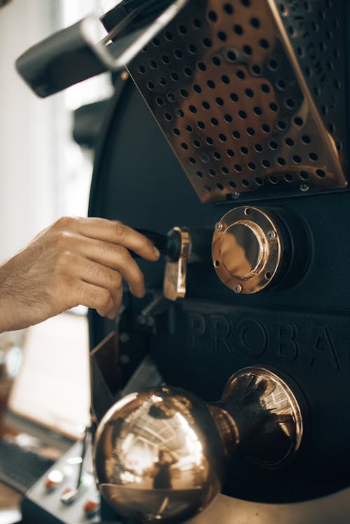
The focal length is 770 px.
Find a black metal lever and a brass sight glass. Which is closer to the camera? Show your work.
Black metal lever: at (175, 244), depth ≈ 95.6 cm
Brass sight glass: at (259, 249), depth ≈ 86.0 cm
Depths: 86.0 < 95.6
Closer to the camera: brass sight glass
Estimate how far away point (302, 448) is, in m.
0.90
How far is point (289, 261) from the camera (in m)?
0.86
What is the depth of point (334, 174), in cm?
83.6
